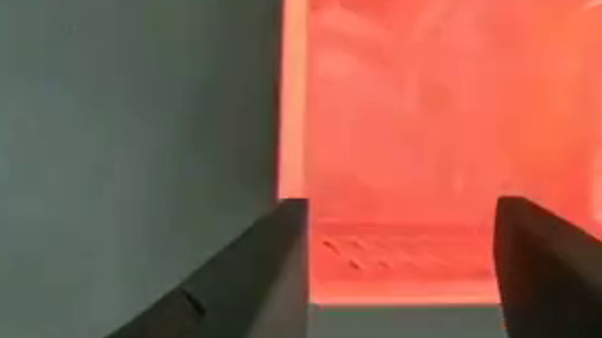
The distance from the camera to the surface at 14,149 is 18.2 cm.
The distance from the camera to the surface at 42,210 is 18.3 cm.
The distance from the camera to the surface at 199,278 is 7.9 cm.
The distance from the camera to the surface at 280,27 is 19.7 cm.
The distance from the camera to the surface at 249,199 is 19.3 cm.
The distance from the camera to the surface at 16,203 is 18.1 cm.
